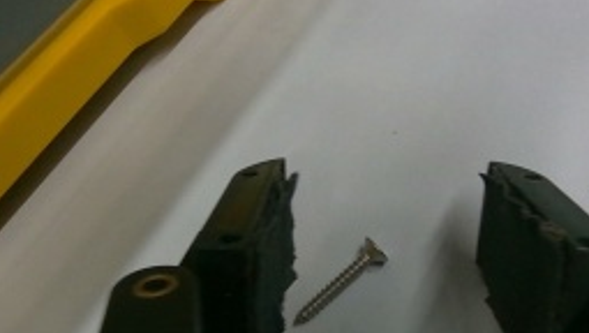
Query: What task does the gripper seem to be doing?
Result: Picking up a small metal item
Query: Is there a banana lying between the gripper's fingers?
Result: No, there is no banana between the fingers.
Query: Is pixel (523, 72) more than 2 in from where the picture was taken?
Result: yes
Query: How far does the camera sit from pixel (467, 216)? Measure in inches. Use a full sentence.
Result: Relative to the camera, pixel (467, 216) sits at a depth of 4.5 in.
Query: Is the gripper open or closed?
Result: Open
Query: Is pixel (317, 105) farther from the camera than the small silver screw at pixel (340, 280), or is it the other way around? Use a full sentence.
Result: Measured from the camera, the farther of pixel (317, 105) and the small silver screw at pixel (340, 280) is pixel (317, 105).
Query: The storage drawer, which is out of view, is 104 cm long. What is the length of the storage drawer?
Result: 104 cm
